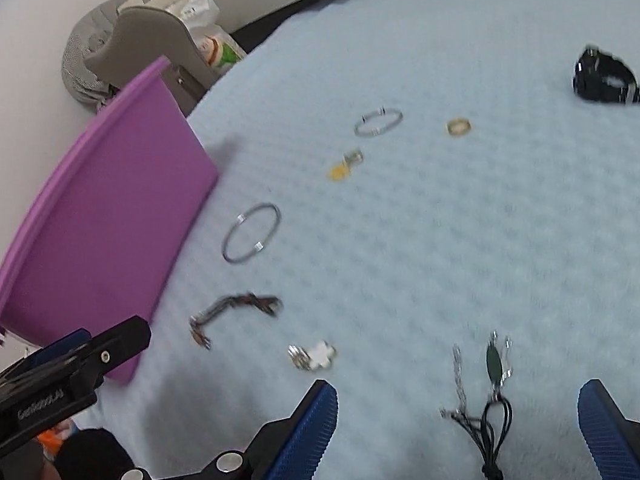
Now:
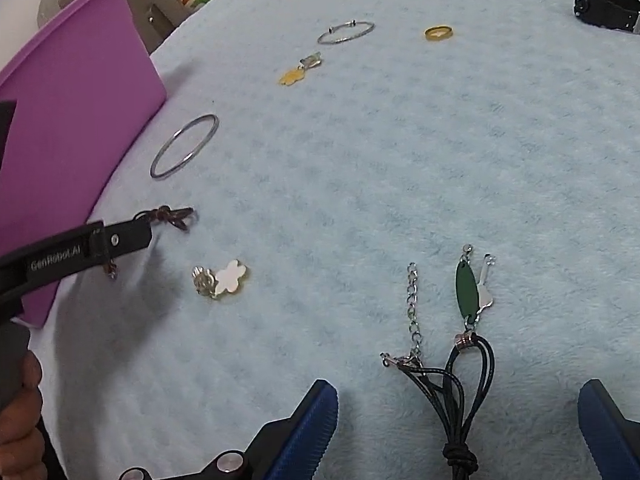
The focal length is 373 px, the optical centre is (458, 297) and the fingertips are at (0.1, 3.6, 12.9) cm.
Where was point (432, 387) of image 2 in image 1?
[473, 429]
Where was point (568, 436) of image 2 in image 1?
[581, 463]
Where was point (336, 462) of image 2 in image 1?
[411, 478]
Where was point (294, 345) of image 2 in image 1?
[378, 404]
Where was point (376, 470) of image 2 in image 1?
out of view
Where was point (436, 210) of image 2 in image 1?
[470, 304]
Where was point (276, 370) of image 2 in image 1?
[366, 422]
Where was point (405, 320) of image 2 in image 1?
[454, 385]
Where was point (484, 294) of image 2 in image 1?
[505, 366]
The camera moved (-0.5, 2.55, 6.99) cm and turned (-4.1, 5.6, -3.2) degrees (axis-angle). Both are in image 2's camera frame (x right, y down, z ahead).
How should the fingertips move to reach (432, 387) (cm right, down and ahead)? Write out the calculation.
Same point in image 1: (473, 429)
Lens distortion: too large to triangulate
Depth by eye ≈ 12.5 cm
Right of the camera = (x − centre x) × depth / focal length = (432 − 458) × 12.5 / 373 = -0.9 cm
Down from the camera = (y − centre y) × depth / focal length = (387 − 297) × 12.5 / 373 = 3.0 cm
From the fingertips = (right, down, depth) − fingertips = (-0.9, 3.0, 12.5) − (0.1, 3.6, 12.9) = (-1.0, -0.6, -0.4) cm
Between the fingers? yes
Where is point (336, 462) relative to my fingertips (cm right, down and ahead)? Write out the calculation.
Same point in image 1: (411, 478)
Lens distortion: too large to triangulate
Depth by eye ≈ 11.8 cm
Right of the camera ≈ -4.3 cm
Down from the camera ≈ 5.9 cm
From the fingertips = (right, down, depth) − fingertips = (-4.3, 5.9, 11.8) − (0.1, 3.6, 12.9) = (-4.4, 2.3, -1.1) cm
Between the fingers? no
